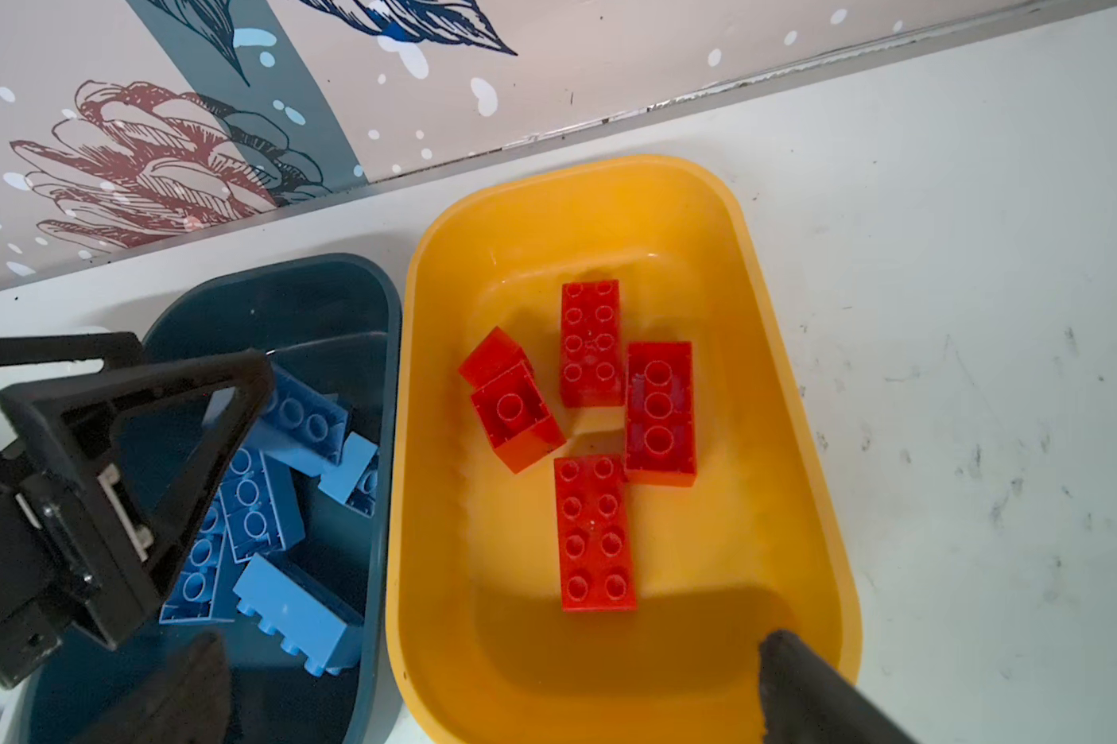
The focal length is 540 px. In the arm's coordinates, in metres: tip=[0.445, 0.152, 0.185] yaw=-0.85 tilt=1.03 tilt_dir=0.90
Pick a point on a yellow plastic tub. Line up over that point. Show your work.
Yellow plastic tub: at (552, 695)
Spot straight below the gripper: (600, 674)
Offset right in the picture ~ -0.021 m
Offset up in the picture ~ -0.008 m
Picture right, in the arm's axes = (cos(yaw), sin(yaw)) = (cos(-0.85), sin(-0.85)) = (0.660, -0.751)
Picture up, in the arm's axes = (-sin(yaw), cos(yaw)) = (0.751, 0.660)
Move = offset right * picture right + offset up * picture up = -0.021 * (0.660, -0.751) + (-0.008) * (0.751, 0.660) = (-0.020, 0.010) m
Goal = tip + move = (0.445, 0.152) + (-0.020, 0.010) = (0.425, 0.162) m
Distance to move = sqrt((-0.020)**2 + 0.010**2) = 0.022 m
Lined up to begin with (within 0.02 m)? 0.022 >= 0.02, so no
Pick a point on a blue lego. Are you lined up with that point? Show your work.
Blue lego: at (297, 609)
Spot straight below the gripper: (600, 674)
Offset right in the picture ~ -0.133 m
Offset up in the picture ~ 0.025 m
Picture right, in the arm's axes = (cos(yaw), sin(yaw)) = (cos(-0.85), sin(-0.85)) = (0.660, -0.751)
Picture up, in the arm's axes = (-sin(yaw), cos(yaw)) = (0.751, 0.660)
Move = offset right * picture right + offset up * picture up = -0.133 * (0.660, -0.751) + 0.025 * (0.751, 0.660) = (-0.069, 0.116) m
Goal = tip + move = (0.445, 0.152) + (-0.069, 0.116) = (0.376, 0.268) m
Distance to move = sqrt((-0.069)**2 + 0.116**2) = 0.135 m
Lined up (within 0.02 m)? 0.135 >= 0.02, so no
